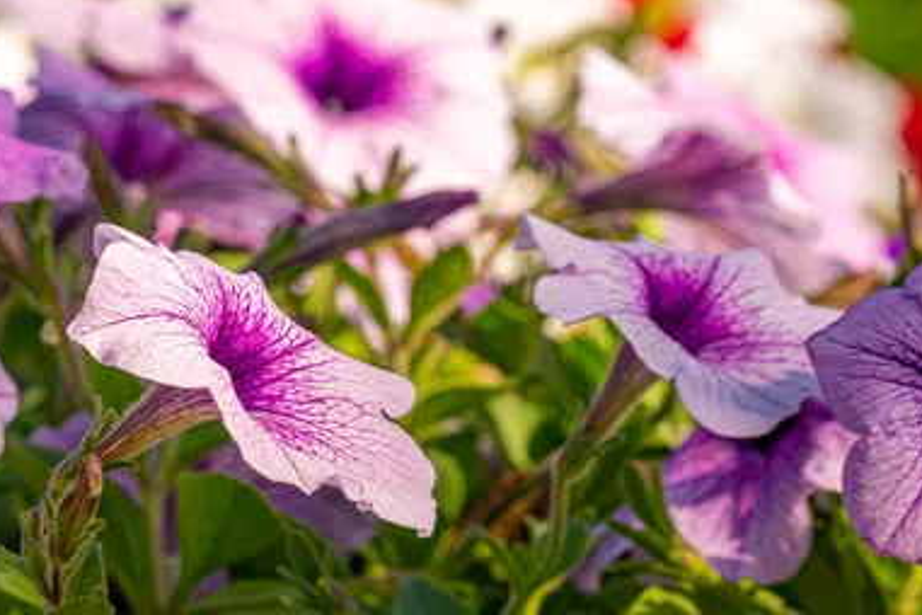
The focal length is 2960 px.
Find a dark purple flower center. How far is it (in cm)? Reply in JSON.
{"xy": [255, 349], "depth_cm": 46.0}
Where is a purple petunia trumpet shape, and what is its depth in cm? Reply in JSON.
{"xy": [257, 376], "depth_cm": 45.9}
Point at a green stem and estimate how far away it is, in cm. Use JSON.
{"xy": [594, 439], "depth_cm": 48.5}
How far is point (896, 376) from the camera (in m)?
0.46
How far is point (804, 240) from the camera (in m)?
0.59
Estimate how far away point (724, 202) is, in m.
0.58
